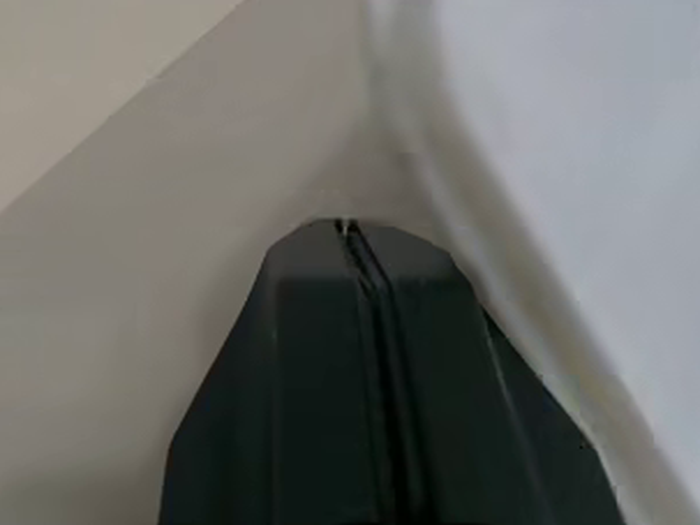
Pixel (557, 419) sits 7.3 centimeters from the camera.
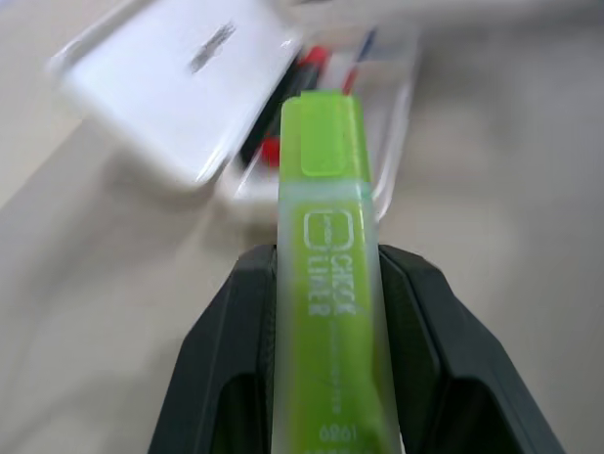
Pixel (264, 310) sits 7.1 centimeters from the camera.
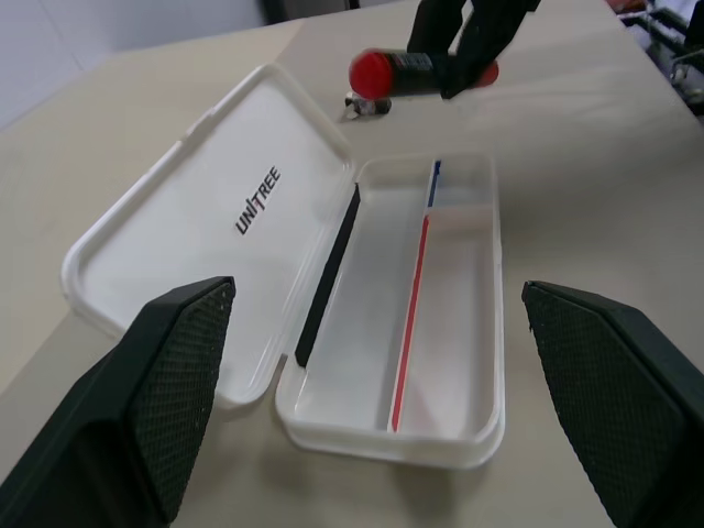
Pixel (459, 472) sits 15.4 centimeters from the camera.
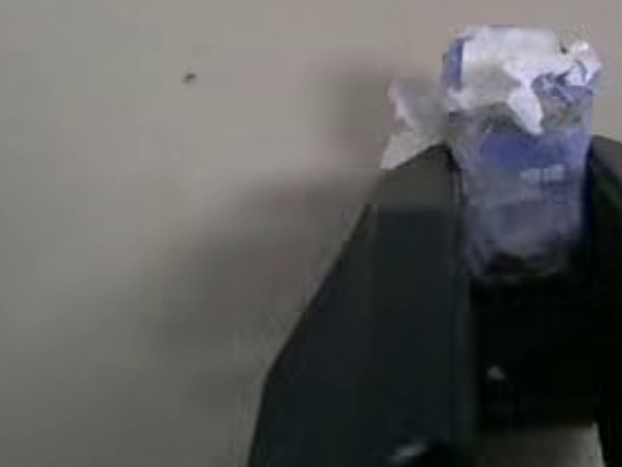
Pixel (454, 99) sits 8.6 centimeters from the camera.
